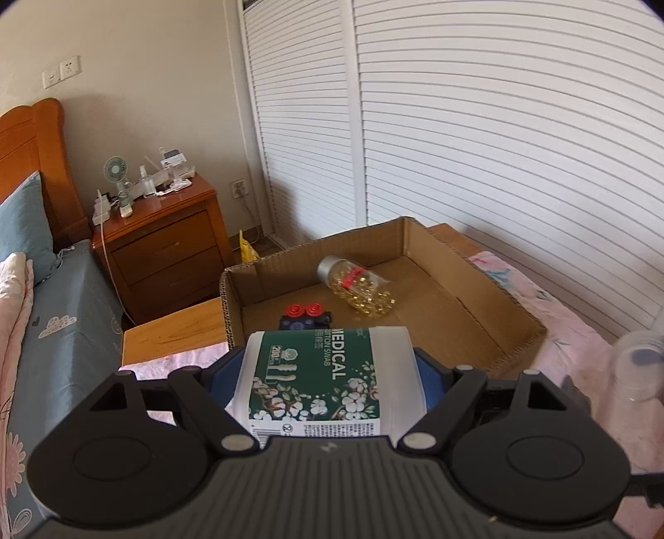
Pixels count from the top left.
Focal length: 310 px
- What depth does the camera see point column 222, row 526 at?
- 3.6 cm.
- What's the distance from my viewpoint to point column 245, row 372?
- The camera is 12.4 cm from point column 245, row 372.
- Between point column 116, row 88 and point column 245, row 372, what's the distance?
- 136.4 cm
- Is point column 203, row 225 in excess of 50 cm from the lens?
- yes
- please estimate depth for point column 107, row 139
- Somewhere near 93.1 cm.
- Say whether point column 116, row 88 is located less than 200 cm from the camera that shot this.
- yes
